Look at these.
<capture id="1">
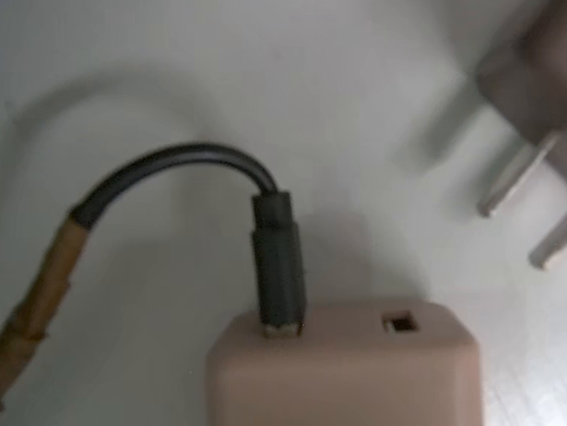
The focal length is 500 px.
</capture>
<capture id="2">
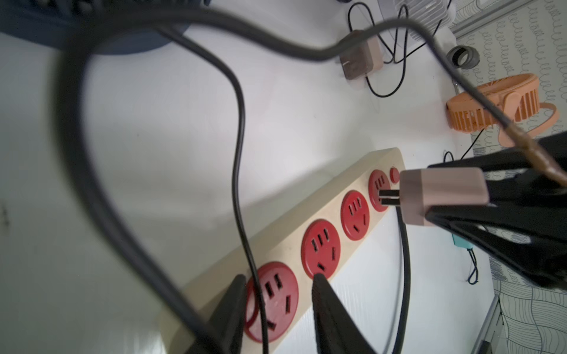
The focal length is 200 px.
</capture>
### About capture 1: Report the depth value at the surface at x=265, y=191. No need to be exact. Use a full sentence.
Measured from the camera, the surface at x=265, y=191 is 7 cm away.

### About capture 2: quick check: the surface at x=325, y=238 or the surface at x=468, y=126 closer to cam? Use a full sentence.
Between the surface at x=325, y=238 and the surface at x=468, y=126, the one closer to the camera is the surface at x=325, y=238.

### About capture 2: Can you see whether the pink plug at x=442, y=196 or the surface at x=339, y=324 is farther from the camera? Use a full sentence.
Depth comparison of the pink plug at x=442, y=196 and the surface at x=339, y=324: the farther is the pink plug at x=442, y=196.

